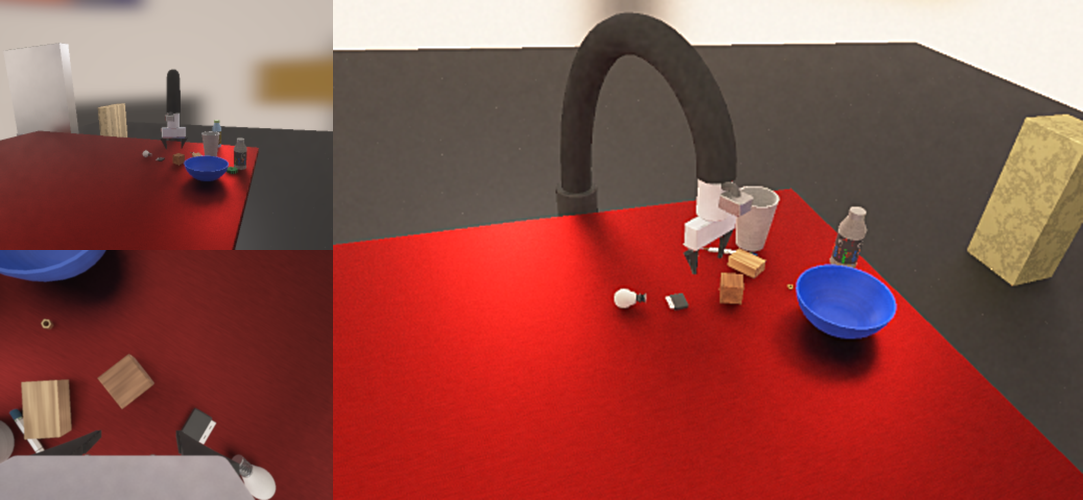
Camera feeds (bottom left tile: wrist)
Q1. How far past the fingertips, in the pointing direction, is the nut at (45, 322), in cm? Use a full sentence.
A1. The remaining forward travel before the fingers are even with the nut at (45, 322) is 5.0 cm.

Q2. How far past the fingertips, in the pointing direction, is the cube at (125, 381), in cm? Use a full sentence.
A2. The remaining forward travel before the fingers are even with the cube at (125, 381) is 1.5 cm.

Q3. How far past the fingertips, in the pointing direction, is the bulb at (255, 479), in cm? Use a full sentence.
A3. The remaining forward travel before the fingers are even with the bulb at (255, 479) is 2.8 cm.

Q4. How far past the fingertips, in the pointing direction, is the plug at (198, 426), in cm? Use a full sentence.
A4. The remaining forward travel before the fingers are even with the plug at (198, 426) is 4.7 cm.

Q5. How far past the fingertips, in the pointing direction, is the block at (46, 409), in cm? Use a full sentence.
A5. The remaining forward travel before the fingers are even with the block at (46, 409) is 2.8 cm.

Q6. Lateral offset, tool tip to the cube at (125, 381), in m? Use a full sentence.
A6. Laterally, the cube at (125, 381) lies away from the gripper tips by 0.015 m to the left.

